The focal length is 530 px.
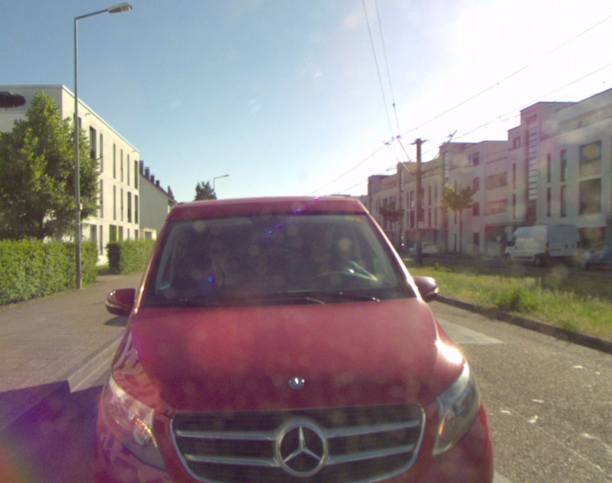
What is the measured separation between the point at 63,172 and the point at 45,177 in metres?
0.63

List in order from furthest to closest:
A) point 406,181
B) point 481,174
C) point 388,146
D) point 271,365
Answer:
point 406,181
point 481,174
point 388,146
point 271,365

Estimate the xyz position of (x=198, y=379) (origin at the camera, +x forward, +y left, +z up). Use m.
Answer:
(2.37, 0.50, -0.62)

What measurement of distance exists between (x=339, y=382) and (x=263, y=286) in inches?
141

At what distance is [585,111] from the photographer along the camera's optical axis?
4442 cm

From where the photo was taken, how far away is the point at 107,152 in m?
33.2

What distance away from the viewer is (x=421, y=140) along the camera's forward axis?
30.8 meters

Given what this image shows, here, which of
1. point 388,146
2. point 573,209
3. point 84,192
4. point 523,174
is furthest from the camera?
point 523,174

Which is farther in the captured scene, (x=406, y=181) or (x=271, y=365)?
(x=406, y=181)

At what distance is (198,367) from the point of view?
7.97 ft

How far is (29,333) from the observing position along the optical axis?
8.76m

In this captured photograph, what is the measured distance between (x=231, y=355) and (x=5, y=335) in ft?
25.4

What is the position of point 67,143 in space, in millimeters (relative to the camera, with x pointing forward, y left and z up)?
(16535, 7821, 3161)

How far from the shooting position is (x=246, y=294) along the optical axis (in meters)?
5.60

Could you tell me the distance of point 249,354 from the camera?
2.56 metres

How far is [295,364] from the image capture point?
2.49m

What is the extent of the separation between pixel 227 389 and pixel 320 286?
1.89 m

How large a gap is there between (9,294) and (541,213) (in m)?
44.9

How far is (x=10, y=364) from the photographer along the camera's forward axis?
6.60m

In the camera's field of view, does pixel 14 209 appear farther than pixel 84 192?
No

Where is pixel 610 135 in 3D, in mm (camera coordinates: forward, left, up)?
(39461, -20462, 7208)

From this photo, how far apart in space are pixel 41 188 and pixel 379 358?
616 inches

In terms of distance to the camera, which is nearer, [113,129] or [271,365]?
[271,365]
